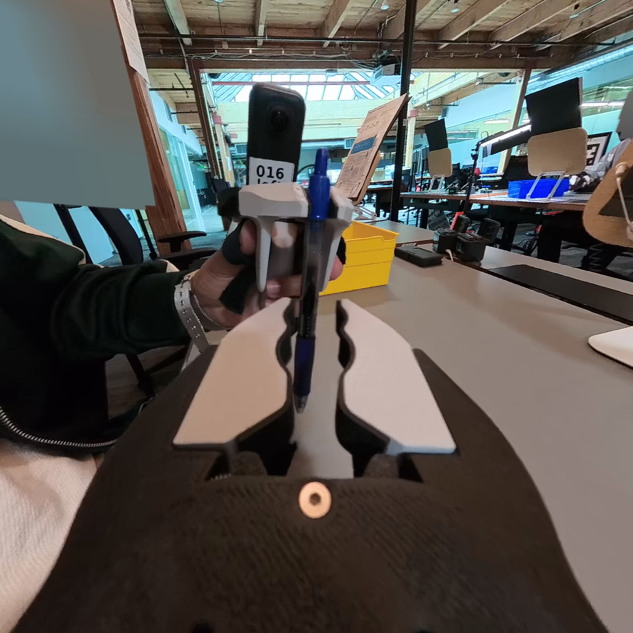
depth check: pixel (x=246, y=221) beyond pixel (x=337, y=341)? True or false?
false
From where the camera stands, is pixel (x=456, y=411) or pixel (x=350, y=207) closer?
pixel (x=456, y=411)
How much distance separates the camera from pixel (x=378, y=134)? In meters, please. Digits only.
1.139
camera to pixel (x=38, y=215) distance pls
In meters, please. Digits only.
2.999
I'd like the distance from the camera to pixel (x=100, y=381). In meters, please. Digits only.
0.362
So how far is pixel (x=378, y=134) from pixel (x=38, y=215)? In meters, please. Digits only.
3.901
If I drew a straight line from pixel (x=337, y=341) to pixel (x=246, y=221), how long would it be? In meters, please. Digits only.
0.240
